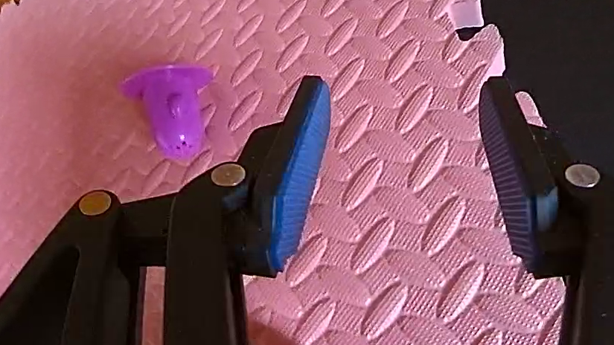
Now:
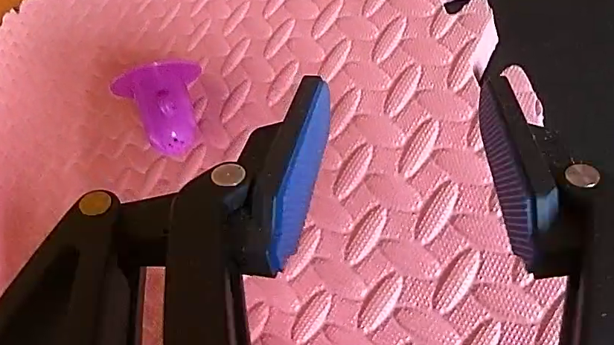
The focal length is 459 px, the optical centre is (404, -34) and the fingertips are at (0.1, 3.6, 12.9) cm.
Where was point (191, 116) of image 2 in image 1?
[200, 121]
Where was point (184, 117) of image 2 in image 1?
[194, 123]
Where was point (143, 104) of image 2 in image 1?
[152, 107]
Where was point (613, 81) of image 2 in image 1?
[612, 109]
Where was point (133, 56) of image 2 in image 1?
[139, 57]
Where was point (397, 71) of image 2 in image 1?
[410, 91]
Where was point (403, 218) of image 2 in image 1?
[411, 230]
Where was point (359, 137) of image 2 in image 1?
[370, 152]
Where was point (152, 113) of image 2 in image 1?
[162, 116]
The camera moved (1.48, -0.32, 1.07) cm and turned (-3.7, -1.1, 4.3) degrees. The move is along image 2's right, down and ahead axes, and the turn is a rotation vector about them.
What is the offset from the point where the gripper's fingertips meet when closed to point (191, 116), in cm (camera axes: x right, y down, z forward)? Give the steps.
Same point in image 1: (200, 121)
Lens distortion: too large to triangulate
Depth ≈ 22.4 cm
Right of the camera ≈ -11.7 cm
Down from the camera ≈ 8.3 cm
From the fingertips = (right, down, depth) - fingertips = (-11.7, 8.3, 22.4) - (0.1, 3.6, 12.9) = (-11.8, 4.7, 9.5) cm
Between the fingers? no
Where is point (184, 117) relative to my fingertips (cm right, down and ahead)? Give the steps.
Same point in image 1: (194, 123)
Lens distortion: too large to triangulate
Depth ≈ 21.7 cm
Right of the camera ≈ -11.8 cm
Down from the camera ≈ 8.1 cm
From the fingertips = (right, down, depth) - fingertips = (-11.8, 8.1, 21.7) - (0.1, 3.6, 12.9) = (-11.9, 4.5, 8.8) cm
Between the fingers? no
